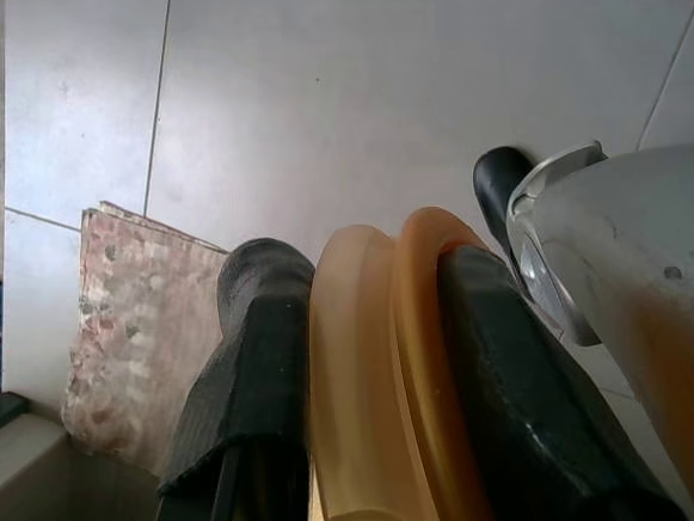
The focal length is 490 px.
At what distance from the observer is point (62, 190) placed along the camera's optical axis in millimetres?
707

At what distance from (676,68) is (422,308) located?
60.1 cm

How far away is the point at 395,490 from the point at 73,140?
2.505 feet

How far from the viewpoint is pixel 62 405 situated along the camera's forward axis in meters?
0.819

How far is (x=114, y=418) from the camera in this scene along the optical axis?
0.802 meters

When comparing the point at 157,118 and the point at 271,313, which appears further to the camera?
the point at 157,118

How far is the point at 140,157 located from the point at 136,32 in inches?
6.39

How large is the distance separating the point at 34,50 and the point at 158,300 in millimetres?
390

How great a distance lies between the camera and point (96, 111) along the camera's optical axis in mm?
660

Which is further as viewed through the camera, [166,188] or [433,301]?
[166,188]

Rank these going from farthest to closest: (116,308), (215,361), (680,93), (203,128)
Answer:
(116,308) → (203,128) → (680,93) → (215,361)

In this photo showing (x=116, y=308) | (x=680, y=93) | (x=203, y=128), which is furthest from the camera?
(x=116, y=308)

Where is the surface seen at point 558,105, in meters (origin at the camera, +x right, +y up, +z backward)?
(0.241, 0.176, -0.545)

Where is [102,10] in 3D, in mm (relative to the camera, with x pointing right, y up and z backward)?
(-323, 330, -616)

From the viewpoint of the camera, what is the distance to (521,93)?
0.548 meters

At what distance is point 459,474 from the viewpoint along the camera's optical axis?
0.198 ft

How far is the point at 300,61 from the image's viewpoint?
585 millimetres

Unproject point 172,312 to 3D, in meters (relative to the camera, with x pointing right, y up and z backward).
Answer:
(-0.263, -0.079, -0.723)

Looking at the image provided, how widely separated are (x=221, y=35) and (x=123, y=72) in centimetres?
15.2

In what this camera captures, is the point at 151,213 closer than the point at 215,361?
No

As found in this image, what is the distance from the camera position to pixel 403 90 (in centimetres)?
57.1

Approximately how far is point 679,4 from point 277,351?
62.8 cm

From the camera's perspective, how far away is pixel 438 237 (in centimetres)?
8.9
